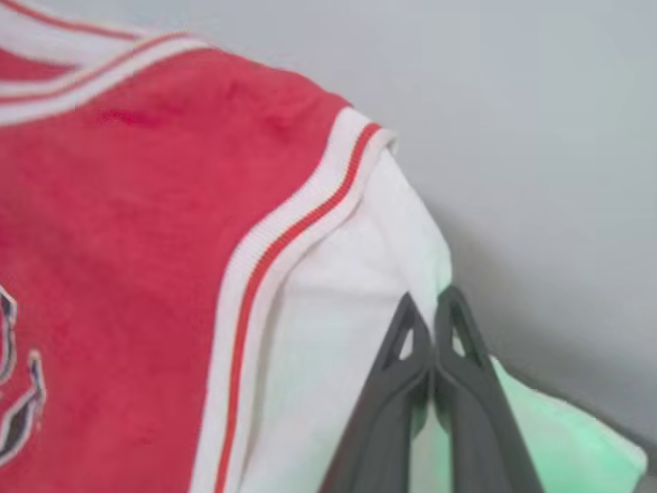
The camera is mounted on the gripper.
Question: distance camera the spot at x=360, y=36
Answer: About 245 mm

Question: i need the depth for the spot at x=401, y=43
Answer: About 234 mm

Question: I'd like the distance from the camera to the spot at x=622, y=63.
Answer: About 175 mm

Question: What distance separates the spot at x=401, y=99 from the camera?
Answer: About 264 mm

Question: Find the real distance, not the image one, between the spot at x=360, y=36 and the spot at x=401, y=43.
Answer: About 26 mm

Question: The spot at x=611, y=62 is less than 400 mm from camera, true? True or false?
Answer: True

